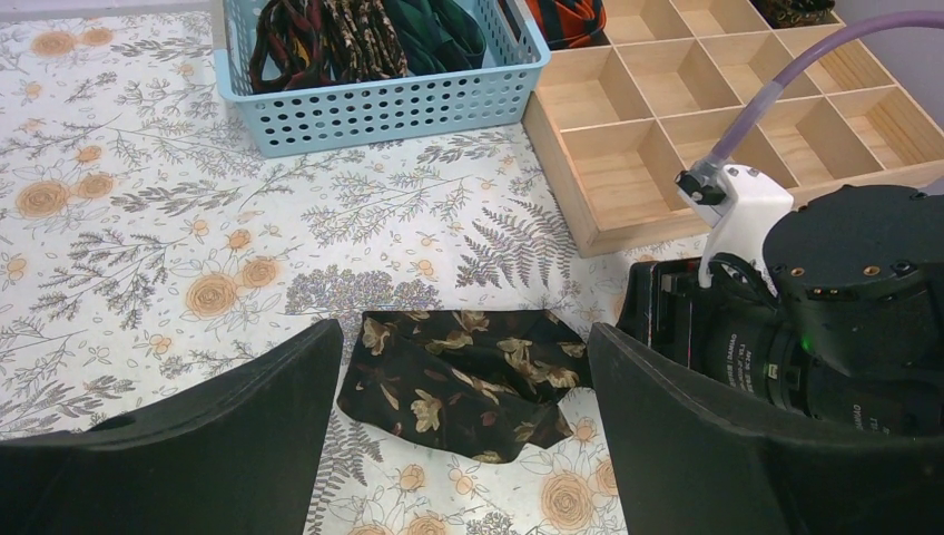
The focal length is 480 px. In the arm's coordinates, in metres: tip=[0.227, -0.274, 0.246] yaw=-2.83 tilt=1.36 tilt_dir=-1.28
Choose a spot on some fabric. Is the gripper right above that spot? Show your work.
Fabric: pixel (460, 378)
Spot straight below the gripper: (436, 434)
Offset right in the picture ≈ 0.012 m
Offset up in the picture ≈ 0.032 m
Picture right, in the arm's axes = (cos(yaw), sin(yaw)) = (cos(-2.83), sin(-2.83)) = (-0.952, -0.307)
Picture up, in the arm's axes = (-sin(yaw), cos(yaw)) = (0.307, -0.952)
Move = offset right × picture right + offset up × picture up = 0.012 × (-0.952, -0.307) + 0.032 × (0.307, -0.952) = (-0.002, -0.034) m
Goal = tip + move = (0.227, -0.274) + (-0.002, -0.034) = (0.225, -0.308) m
Length of the move = √((-0.002)² + (-0.034)²) = 0.034 m
Lined up (within 0.02 m)? 0.034 ≥ 0.02, so no
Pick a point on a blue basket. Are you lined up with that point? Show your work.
Blue basket: pixel (359, 114)
Spot straight below the gripper: (436, 434)
Offset right in the picture ≈ -0.084 m
Offset up in the picture ≈ 0.279 m
Picture right, in the arm's axes = (cos(yaw), sin(yaw)) = (cos(-2.83), sin(-2.83)) = (-0.952, -0.307)
Picture up, in the arm's axes = (-sin(yaw), cos(yaw)) = (0.307, -0.952)
Move = offset right × picture right + offset up × picture up = -0.084 × (-0.952, -0.307) + 0.279 × (0.307, -0.952) = (0.166, -0.240) m
Goal = tip + move = (0.227, -0.274) + (0.166, -0.240) = (0.393, -0.514) m
Length of the move = √(0.166² + (-0.240)²) = 0.292 m
Lined up (within 0.02 m)? 0.292 ≥ 0.02, so no
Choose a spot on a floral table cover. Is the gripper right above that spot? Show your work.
Floral table cover: pixel (185, 245)
Spot straight below the gripper: (436, 434)
Offset right in the picture ≈ -0.223 m
Offset up in the picture ≈ 0.157 m
Picture right, in the arm's axes = (cos(yaw), sin(yaw)) = (cos(-2.83), sin(-2.83)) = (-0.952, -0.307)
Picture up, in the arm's axes = (-sin(yaw), cos(yaw)) = (0.307, -0.952)
Move = offset right × picture right + offset up × picture up = -0.223 × (-0.952, -0.307) + 0.157 × (0.307, -0.952) = (0.260, -0.081) m
Goal = tip + move = (0.227, -0.274) + (0.260, -0.081) = (0.487, -0.355) m
Length of the move = √(0.260² + (-0.081)²) = 0.272 m
Lined up (within 0.02 m)? 0.272 ≥ 0.02, so no
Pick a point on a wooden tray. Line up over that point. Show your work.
Wooden tray: pixel (637, 100)
Spot straight below the gripper: (436, 434)
Offset right in the picture ≈ 0.196 m
Offset up in the picture ≈ 0.340 m
Picture right, in the arm's axes = (cos(yaw), sin(yaw)) = (cos(-2.83), sin(-2.83)) = (-0.952, -0.307)
Picture up, in the arm's axes = (-sin(yaw), cos(yaw)) = (0.307, -0.952)
Move = offset right × picture right + offset up × picture up = 0.196 × (-0.952, -0.307) + 0.340 × (0.307, -0.952) = (-0.082, -0.384) m
Goal = tip + move = (0.227, -0.274) + (-0.082, -0.384) = (0.145, -0.658) m
Length of the move = √((-0.082)² + (-0.384)²) = 0.393 m
Lined up before the move (within 0.02 m)? 0.393 ≥ 0.02, so no
